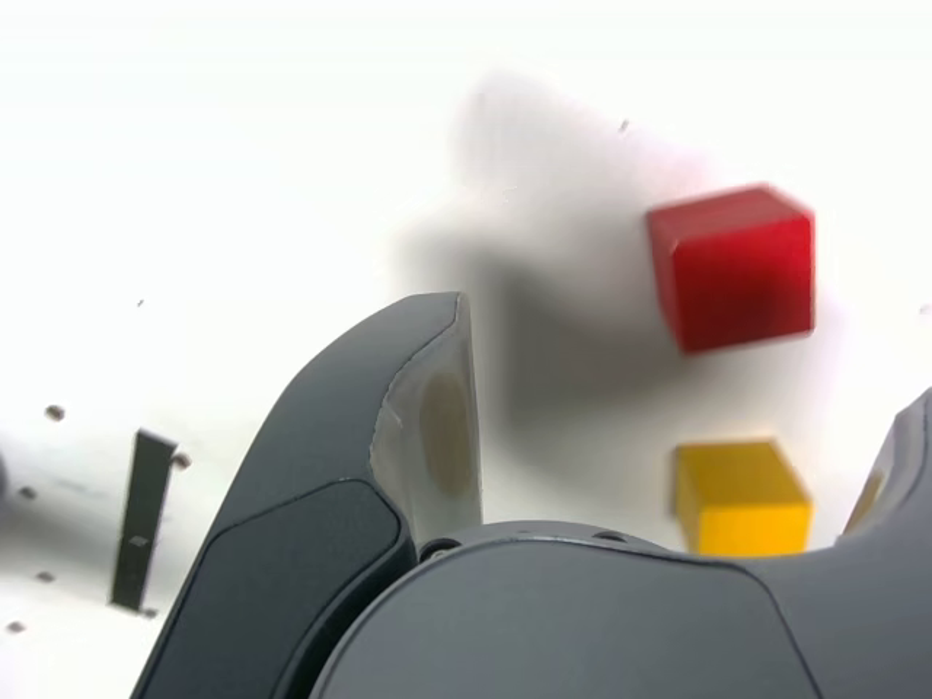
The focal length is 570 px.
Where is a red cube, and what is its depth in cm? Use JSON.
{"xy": [731, 267], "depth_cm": 17.3}
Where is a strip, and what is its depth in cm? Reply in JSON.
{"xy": [141, 517], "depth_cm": 30.6}
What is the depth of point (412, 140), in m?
0.199
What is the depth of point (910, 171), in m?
0.186
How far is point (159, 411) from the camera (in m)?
0.269
